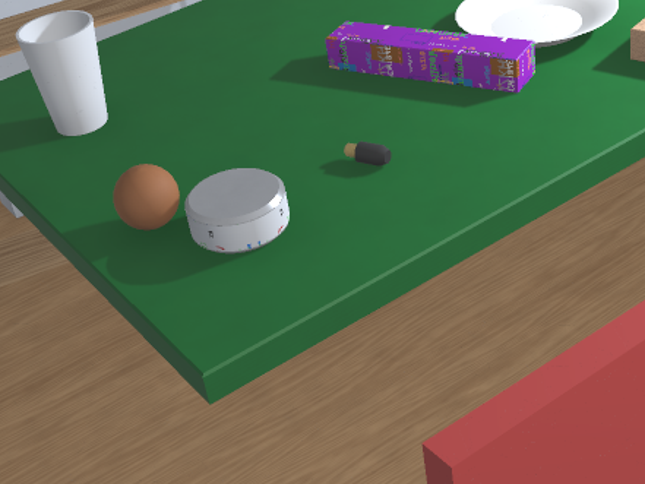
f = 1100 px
Q: Depth estimate for the cup at pixel (66, 69), please. Report lengths in cm. Reply in plain English.
A: Roughly 106.7 cm.
Q: the depth at the plate at pixel (538, 9) in cm? Reply in plain English.
A: The depth is 119.6 cm.
Q: How far away does the surface at (19, 76) sit from the point where this was shot in cm? Reply in plain English.
A: It's 126.0 cm away.
Q: From the camera's point of view, how much farther is the surface at (12, 459) than the surface at (48, 21) in cm? Reply in plain English.
A: 83.5 cm.
